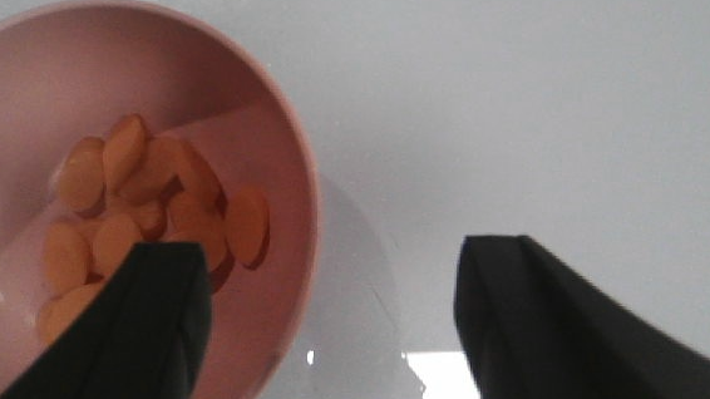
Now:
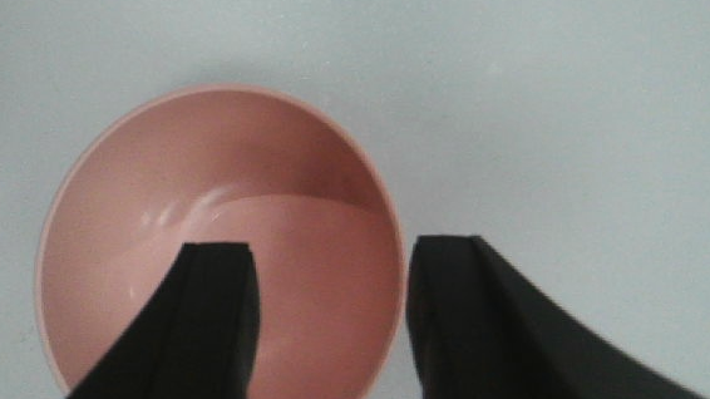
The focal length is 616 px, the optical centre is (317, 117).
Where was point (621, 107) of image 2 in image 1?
out of view
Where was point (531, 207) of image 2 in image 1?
[310, 21]
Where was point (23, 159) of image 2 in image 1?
out of view
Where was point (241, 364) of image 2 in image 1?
on the gripper
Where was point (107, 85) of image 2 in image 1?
out of view
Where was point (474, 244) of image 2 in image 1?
on the gripper
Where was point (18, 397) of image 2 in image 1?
out of view
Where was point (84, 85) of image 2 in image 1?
out of view
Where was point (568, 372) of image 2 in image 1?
on the gripper
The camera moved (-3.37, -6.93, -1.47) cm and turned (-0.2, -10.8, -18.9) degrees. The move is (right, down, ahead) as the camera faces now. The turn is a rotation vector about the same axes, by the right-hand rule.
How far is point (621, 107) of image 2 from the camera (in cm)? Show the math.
Match in image 1: out of view, so can't triangulate
Depth ≈ 26.4 cm
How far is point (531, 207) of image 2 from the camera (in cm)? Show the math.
Match in image 1: (310, 21)
Lens distortion: small
Corrected for the turn = (310, 21) rotated by (0.2, 10.8, 18.9) degrees = (458, 39)
Parallax in y = 39 - 207 = -168 px
Pixels from centre = 39 - 117 = -78 px
Depth = (focal length · move down - pixels from centre · move ahead) / parallax = (616 · (-6.93) - (-78) · (-1.47)) / (-168) = (-4268.88 - 114.66) / (-168) = -4383.54 / (-168) = 26.1 cm
